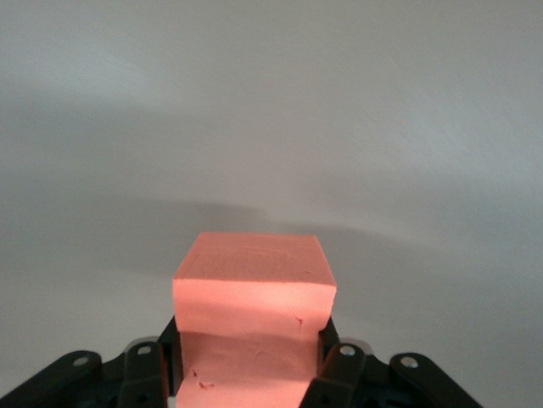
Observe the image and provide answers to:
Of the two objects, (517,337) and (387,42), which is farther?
(517,337)

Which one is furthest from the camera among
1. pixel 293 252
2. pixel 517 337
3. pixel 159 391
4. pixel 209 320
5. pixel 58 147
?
pixel 517 337

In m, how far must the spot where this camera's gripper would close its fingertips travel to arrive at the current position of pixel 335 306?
0.116

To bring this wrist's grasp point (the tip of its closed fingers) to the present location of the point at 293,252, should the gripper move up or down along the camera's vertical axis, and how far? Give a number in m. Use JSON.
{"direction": "up", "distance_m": 0.041}

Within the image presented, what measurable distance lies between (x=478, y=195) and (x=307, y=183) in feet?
0.417

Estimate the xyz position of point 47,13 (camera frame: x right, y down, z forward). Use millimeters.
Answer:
(-153, -132, 222)

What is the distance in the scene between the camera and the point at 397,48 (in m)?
0.221

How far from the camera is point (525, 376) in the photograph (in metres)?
0.273

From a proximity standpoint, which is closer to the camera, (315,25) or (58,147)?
(315,25)

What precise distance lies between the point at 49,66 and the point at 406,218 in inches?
10.99

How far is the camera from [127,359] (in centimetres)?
10.9

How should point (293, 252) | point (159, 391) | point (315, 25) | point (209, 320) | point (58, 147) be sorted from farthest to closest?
point (58, 147) > point (315, 25) > point (293, 252) > point (209, 320) > point (159, 391)

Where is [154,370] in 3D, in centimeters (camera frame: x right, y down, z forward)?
(-3.7, 5.0, 10.1)

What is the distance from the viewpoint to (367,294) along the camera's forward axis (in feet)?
0.852

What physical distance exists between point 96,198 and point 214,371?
0.176m

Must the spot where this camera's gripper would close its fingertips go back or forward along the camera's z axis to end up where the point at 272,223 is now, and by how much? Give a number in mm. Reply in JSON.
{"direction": "forward", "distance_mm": 85}

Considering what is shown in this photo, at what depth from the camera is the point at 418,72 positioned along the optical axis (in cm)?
22.4

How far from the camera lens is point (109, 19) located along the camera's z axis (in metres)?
0.221

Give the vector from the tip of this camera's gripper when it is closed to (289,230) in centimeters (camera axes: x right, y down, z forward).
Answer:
(2.2, -4.5, 8.6)

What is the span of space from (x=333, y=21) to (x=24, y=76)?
220 mm

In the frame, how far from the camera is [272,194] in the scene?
0.245 metres

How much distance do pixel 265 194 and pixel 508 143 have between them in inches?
6.99

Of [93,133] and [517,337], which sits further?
[517,337]

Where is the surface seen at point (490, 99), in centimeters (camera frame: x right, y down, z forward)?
(15.0, -7.5, 22.6)

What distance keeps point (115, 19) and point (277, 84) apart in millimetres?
118

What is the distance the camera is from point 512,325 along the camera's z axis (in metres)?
0.263

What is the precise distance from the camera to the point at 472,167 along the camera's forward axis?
237 millimetres
